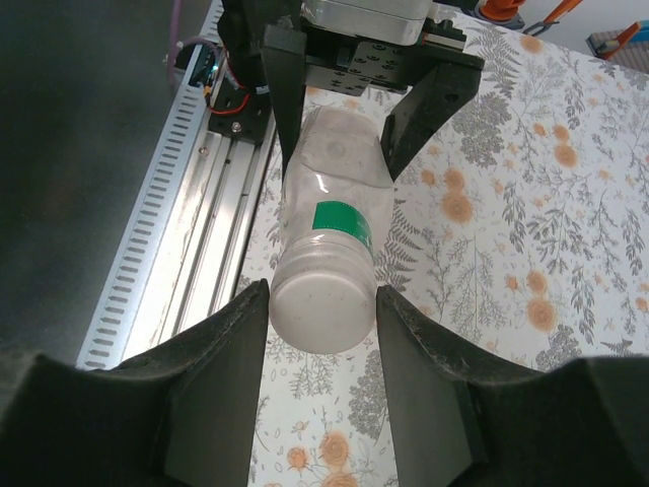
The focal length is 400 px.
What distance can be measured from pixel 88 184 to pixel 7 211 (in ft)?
0.270

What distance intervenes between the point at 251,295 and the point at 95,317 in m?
0.352

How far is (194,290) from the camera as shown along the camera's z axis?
1.416 ft

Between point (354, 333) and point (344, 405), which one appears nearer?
point (354, 333)

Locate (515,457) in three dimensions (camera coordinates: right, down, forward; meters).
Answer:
(0.022, 0.026, 0.047)

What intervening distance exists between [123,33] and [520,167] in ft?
1.901

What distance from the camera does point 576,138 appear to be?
62.3cm

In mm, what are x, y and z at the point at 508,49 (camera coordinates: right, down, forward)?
(304, -322, 660)

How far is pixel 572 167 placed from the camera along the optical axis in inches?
23.65

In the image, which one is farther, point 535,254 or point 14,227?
point 535,254

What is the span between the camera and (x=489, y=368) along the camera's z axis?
0.072m

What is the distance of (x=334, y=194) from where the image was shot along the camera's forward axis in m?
0.187

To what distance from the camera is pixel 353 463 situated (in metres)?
0.406

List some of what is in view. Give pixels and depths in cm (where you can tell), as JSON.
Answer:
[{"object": "slotted metal rail", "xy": [183, 254], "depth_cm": 44.2}, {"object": "green band", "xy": [339, 218]}]

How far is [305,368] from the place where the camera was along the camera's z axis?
0.428 m

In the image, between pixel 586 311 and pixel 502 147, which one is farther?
pixel 502 147

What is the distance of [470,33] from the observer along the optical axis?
2.143ft

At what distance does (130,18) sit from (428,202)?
0.469 meters
